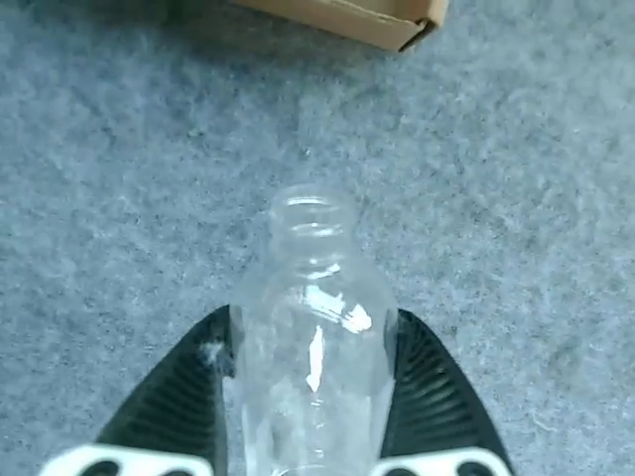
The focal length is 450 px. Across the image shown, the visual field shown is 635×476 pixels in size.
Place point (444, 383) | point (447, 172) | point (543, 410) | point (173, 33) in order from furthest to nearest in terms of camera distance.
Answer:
point (543, 410) > point (447, 172) > point (173, 33) > point (444, 383)

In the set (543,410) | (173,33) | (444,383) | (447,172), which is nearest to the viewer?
(444,383)

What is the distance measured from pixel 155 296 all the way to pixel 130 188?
0.047 meters

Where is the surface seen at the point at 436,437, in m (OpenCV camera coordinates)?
(0.019, 0.036, 0.081)

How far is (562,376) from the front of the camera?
225mm

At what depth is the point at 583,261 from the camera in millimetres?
216

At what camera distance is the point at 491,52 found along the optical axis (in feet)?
0.641

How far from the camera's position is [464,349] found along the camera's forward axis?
0.217m

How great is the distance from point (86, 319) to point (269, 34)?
0.144 metres

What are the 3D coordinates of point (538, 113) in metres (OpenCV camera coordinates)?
(0.094, -0.056, 0.202)

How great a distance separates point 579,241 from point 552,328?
0.146ft

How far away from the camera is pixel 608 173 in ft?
0.690

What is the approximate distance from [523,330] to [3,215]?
0.237 m

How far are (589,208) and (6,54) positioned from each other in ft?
0.851

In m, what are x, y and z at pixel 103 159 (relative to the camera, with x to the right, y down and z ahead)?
(-0.092, -0.033, 0.185)

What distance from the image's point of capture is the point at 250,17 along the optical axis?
0.182 meters

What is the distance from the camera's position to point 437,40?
0.192 m

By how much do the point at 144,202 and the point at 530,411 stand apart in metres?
0.210

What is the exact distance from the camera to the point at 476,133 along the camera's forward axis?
0.200m

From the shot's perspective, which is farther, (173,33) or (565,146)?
(565,146)

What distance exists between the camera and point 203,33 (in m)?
0.181

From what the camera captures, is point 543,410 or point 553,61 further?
point 543,410
